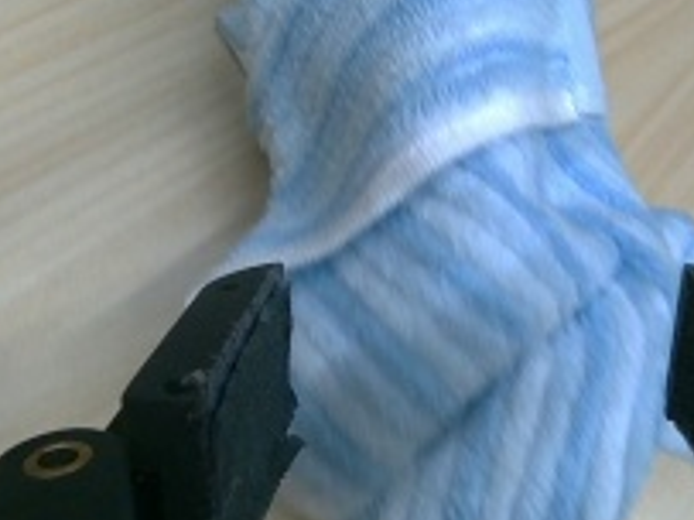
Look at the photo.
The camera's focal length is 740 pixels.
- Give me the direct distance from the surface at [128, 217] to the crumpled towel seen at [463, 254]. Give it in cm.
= 9.1
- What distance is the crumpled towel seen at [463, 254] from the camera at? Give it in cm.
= 13.8
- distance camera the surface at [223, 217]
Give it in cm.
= 19.5
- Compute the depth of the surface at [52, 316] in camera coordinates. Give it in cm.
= 17.5
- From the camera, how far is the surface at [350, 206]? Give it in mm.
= 149
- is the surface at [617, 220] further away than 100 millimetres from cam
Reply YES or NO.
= YES
